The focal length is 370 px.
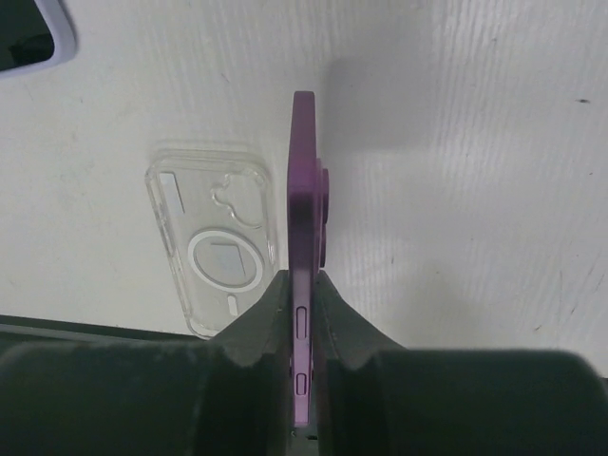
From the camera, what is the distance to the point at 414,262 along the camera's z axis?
22.3 cm

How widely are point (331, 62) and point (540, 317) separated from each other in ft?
0.639

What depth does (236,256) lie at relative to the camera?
0.821 feet

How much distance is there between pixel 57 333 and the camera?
35.6 centimetres

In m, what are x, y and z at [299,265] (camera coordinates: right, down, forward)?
(-0.002, 0.009, 0.107)

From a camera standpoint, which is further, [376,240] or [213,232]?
[213,232]

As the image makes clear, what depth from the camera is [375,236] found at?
218 mm

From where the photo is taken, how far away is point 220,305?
281 millimetres

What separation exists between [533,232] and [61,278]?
0.345 metres

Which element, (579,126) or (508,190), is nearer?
(579,126)

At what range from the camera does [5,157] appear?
24.4 centimetres

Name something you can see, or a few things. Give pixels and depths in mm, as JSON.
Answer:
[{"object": "phone", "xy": [303, 170], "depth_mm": 95}]

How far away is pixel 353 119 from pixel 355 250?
3.15 inches

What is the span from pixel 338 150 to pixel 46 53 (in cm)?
15.7

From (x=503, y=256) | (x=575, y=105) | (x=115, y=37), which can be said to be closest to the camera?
(x=575, y=105)

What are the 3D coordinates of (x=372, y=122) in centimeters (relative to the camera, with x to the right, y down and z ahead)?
(3.3, -5.5, 18.2)

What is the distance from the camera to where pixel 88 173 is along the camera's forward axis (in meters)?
0.237

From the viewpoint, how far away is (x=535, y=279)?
0.212m
